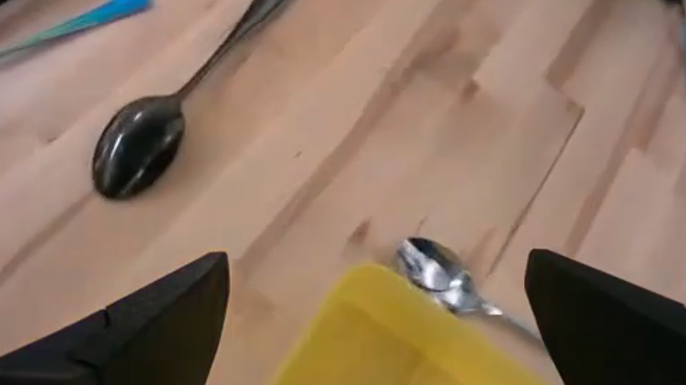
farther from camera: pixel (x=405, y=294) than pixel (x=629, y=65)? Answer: no
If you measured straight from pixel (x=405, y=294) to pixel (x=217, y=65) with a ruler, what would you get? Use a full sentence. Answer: A straight line from pixel (x=405, y=294) to pixel (x=217, y=65) would be 7.7 inches long.
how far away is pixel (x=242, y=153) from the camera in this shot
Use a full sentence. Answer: The distance between the lens and pixel (x=242, y=153) is 11.5 inches.
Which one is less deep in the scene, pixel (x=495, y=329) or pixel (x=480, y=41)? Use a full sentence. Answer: Weighing pixel (x=495, y=329) against pixel (x=480, y=41) for camera distance, the nearer is pixel (x=495, y=329).
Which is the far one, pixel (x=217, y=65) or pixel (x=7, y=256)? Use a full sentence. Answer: Given pixel (x=217, y=65) and pixel (x=7, y=256), the farther one from the lens is pixel (x=217, y=65).
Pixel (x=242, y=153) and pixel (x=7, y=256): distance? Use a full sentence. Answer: A straight line from pixel (x=242, y=153) to pixel (x=7, y=256) would be 5.6 inches long.
